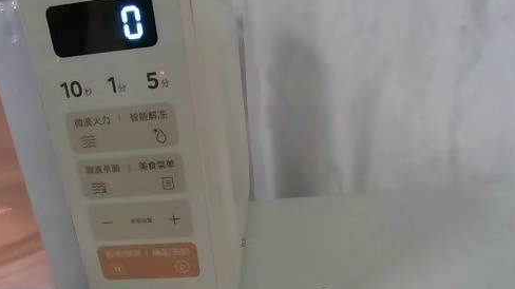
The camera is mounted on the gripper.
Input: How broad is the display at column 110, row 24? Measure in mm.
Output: Approximately 23 mm.
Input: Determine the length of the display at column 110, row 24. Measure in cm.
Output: Best guess, 5.1 cm.
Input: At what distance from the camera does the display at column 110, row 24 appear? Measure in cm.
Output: The depth is 19.4 cm.
